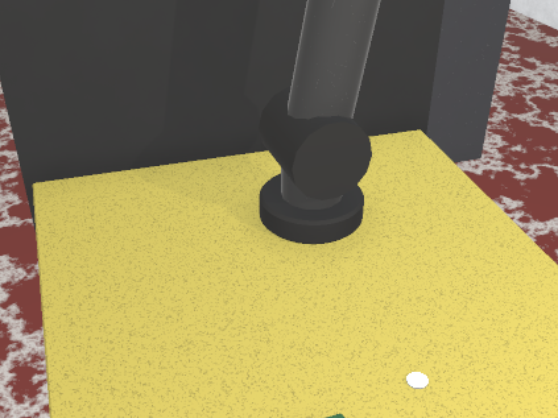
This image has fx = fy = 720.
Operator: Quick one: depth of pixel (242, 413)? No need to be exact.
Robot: about 66 centimeters
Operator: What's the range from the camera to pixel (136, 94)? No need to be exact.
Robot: about 97 centimeters
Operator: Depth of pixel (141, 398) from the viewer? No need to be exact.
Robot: about 68 centimeters
